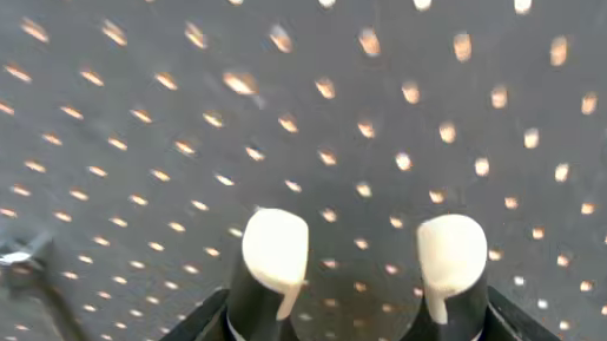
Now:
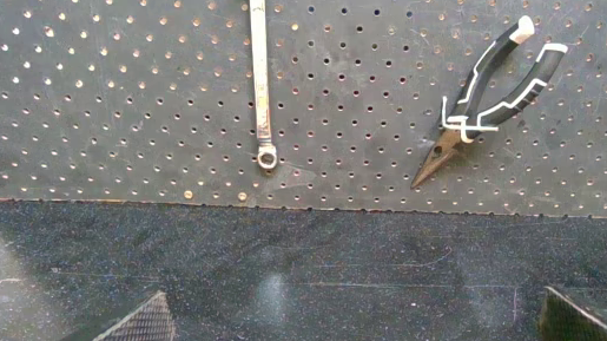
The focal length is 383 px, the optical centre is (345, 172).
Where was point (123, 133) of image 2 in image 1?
out of view
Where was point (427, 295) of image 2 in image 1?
out of view
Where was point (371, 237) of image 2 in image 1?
out of view
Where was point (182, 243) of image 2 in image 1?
out of view
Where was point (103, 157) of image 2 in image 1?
out of view
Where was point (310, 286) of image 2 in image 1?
out of view
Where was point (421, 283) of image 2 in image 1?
out of view
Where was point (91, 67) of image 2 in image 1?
out of view
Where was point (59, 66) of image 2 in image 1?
out of view
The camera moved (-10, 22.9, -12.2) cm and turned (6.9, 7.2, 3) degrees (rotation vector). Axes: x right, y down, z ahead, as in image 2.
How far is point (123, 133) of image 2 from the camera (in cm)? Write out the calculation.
In image 1: out of view, so can't triangulate
Depth by eye ≈ 34.2 cm
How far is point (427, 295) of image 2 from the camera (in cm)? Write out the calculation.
In image 1: out of view, so can't triangulate
Depth by eye ≈ 29.1 cm
